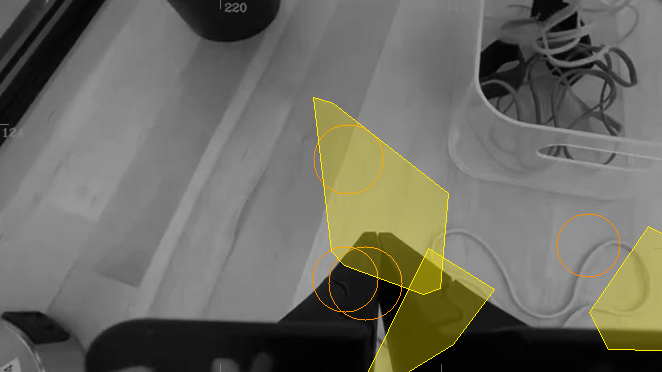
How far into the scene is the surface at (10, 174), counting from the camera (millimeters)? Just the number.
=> 256
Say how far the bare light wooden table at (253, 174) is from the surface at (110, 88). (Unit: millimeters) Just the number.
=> 140
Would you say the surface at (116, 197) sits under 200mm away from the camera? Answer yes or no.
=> no
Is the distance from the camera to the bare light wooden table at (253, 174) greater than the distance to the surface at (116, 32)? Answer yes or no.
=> no
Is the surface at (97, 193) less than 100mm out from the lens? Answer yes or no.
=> no
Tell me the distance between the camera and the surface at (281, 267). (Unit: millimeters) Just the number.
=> 225
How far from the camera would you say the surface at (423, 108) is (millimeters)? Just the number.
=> 261
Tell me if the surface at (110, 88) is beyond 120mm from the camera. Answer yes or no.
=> yes
